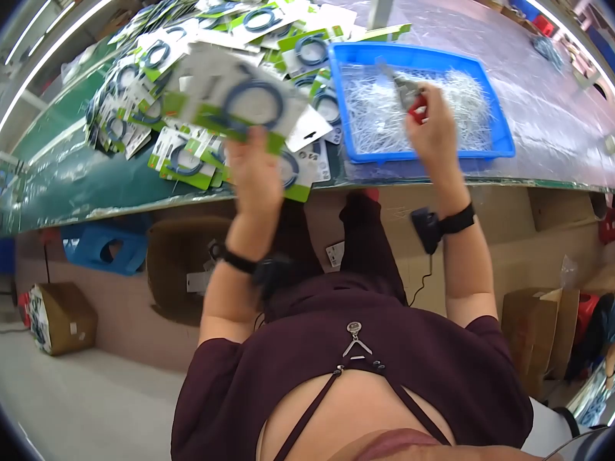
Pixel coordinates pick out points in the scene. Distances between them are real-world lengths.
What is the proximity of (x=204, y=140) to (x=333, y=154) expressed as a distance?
27.4 cm

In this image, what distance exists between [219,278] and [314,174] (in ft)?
0.867

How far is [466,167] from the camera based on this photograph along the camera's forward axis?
437 mm

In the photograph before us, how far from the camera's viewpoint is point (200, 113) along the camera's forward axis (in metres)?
0.234

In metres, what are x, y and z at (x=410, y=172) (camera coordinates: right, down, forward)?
(0.218, -0.123, 0.456)

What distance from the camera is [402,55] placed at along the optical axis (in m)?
0.424

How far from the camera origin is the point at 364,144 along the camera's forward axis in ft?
1.477

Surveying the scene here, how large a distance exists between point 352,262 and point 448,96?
516 millimetres

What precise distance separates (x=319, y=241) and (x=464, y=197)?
0.887 metres

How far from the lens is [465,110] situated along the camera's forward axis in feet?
1.343

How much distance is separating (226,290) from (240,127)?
0.747 feet

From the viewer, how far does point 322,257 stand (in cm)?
114.2

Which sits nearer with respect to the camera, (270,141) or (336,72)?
(270,141)

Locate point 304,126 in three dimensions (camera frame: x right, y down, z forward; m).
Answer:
(-0.007, -0.203, 0.430)

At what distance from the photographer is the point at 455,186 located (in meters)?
0.263

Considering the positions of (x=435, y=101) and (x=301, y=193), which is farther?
(x=301, y=193)

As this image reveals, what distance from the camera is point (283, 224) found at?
24.11 inches

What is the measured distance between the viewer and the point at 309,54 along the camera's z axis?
0.429 metres

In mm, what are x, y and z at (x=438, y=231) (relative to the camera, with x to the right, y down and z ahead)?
(196, 3, 316)

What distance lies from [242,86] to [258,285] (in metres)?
0.264
